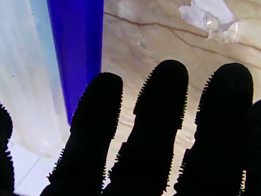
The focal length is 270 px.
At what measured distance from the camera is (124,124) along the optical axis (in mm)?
267

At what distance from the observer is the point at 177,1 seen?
0.457 ft

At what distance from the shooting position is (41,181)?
442mm

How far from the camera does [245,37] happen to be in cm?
13.5

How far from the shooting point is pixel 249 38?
0.439 feet

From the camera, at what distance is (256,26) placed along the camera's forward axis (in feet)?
0.420

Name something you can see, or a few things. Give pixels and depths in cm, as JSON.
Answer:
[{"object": "torn scrap", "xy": [203, 2], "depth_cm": 13.2}]

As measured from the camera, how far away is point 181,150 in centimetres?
24.3

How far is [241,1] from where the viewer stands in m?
0.123

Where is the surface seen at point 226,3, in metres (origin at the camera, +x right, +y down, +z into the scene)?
(0.043, -0.043, 0.127)

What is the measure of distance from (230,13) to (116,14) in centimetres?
6.8

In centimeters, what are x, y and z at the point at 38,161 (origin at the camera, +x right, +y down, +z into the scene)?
(-15.6, 10.7, 45.4)
